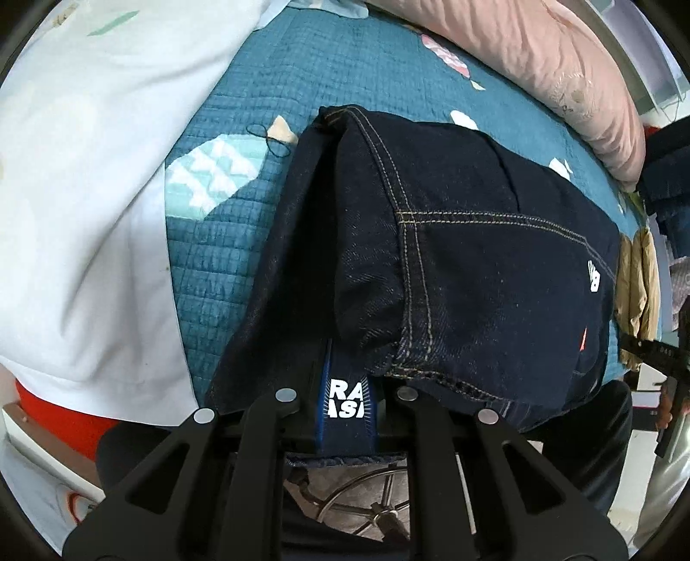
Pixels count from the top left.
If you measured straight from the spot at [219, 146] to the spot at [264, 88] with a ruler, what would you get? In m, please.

Best guess: 0.081 m.

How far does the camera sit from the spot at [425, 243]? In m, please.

Looks like 0.117 m.

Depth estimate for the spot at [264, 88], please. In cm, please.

I'd estimate 20.0 cm.

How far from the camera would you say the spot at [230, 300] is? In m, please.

Maybe 0.170 m.

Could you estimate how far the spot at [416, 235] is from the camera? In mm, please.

117 mm, roughly.

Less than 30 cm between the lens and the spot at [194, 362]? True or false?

True.

